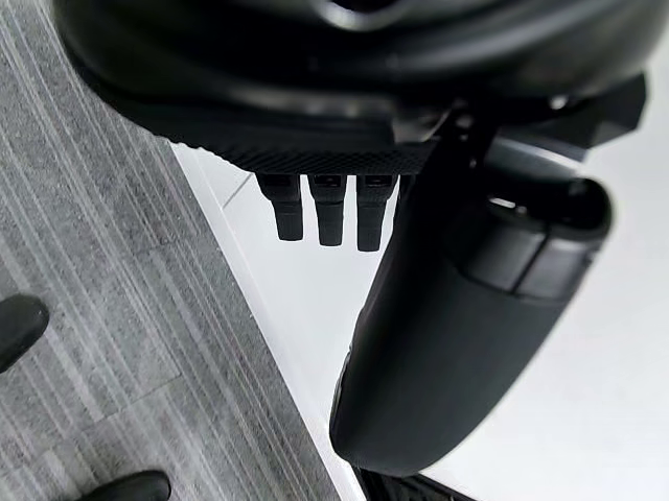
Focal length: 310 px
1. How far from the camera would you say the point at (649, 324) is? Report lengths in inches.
It's 6.1 inches away.
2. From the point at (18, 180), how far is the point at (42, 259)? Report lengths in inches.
4.8 inches or so.
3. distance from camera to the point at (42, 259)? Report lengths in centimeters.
Somewhere near 46.3 centimeters.
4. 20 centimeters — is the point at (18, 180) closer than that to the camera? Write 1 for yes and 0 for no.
0
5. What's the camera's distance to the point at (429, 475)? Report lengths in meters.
0.379 meters.
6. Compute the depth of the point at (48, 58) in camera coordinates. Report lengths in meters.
Depth: 0.491 meters.
